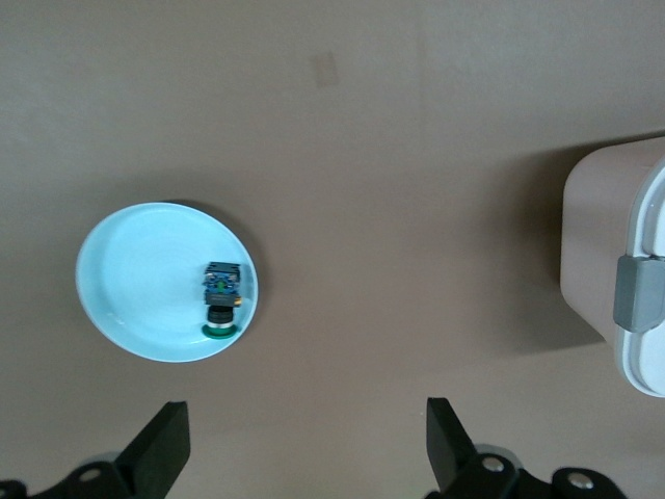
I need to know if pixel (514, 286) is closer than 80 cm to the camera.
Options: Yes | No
Yes

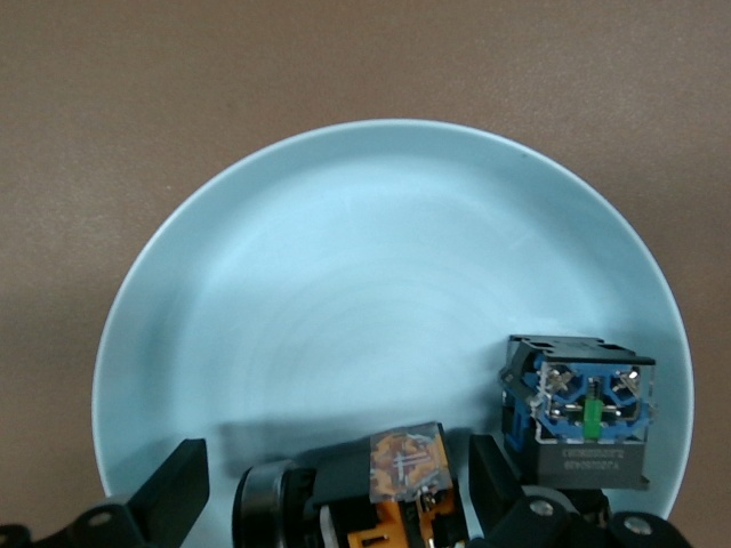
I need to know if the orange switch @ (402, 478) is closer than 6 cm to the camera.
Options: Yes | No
No

